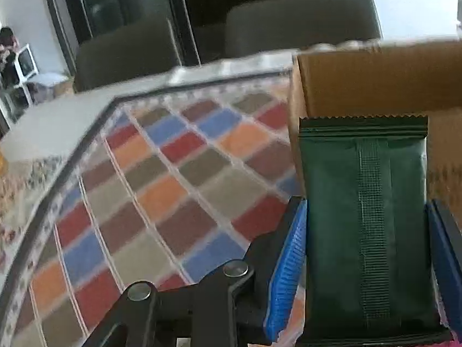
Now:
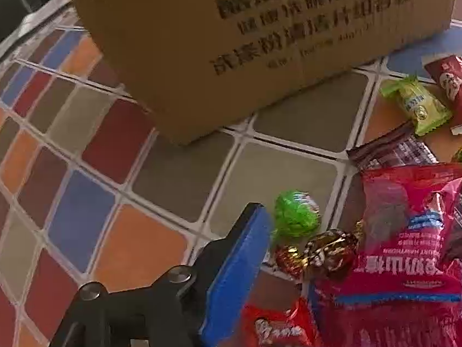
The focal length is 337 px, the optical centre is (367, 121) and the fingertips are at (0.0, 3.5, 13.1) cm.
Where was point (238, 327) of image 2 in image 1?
out of view
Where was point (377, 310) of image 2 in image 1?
out of view
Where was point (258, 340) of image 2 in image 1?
out of view
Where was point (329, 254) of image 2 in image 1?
[406, 344]
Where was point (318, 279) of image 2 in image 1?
out of view
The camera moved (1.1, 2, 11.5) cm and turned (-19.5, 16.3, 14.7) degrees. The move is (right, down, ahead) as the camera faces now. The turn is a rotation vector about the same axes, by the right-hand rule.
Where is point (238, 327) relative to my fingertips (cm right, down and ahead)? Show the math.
Match in image 1: out of view, so can't triangulate
Depth by eye ≈ 14.9 cm
Right of the camera ≈ -7.0 cm
Down from the camera ≈ 11.2 cm
From the fingertips = (right, down, depth) - fingertips = (-7.0, 11.2, 14.9) - (0.0, 3.5, 13.1) = (-7.0, 7.7, 1.8) cm
Between the fingers? no
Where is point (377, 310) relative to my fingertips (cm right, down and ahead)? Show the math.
Match in image 1: out of view, so can't triangulate
Depth by eye ≈ 14.0 cm
Right of the camera ≈ 0.5 cm
Down from the camera ≈ 8.8 cm
From the fingertips = (right, down, depth) - fingertips = (0.5, 8.8, 14.0) - (0.0, 3.5, 13.1) = (0.5, 5.3, 0.9) cm
Between the fingers? no
